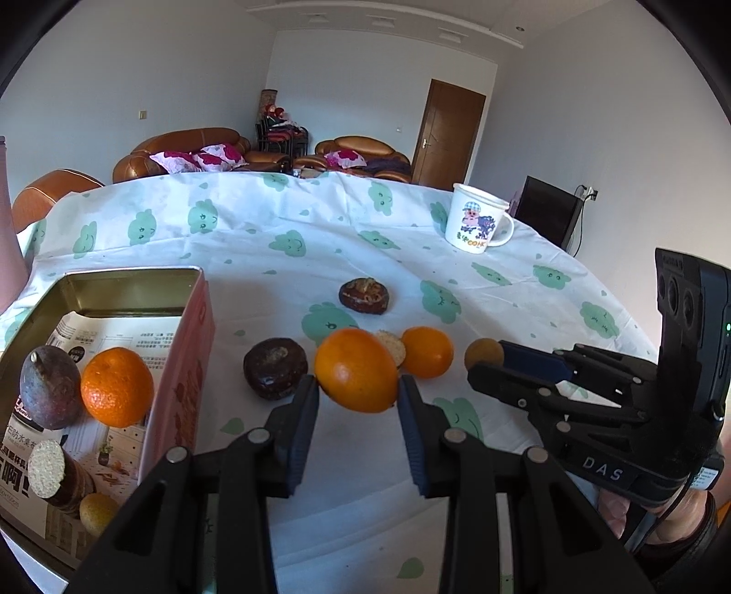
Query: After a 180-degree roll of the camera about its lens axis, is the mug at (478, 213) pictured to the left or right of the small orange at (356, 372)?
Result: left
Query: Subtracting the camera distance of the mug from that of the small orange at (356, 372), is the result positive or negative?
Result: negative
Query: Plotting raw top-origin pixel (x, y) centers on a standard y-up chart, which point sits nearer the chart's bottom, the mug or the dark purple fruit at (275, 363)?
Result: the mug
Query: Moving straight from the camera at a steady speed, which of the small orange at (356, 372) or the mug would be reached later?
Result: the mug
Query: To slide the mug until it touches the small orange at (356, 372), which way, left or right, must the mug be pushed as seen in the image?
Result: left
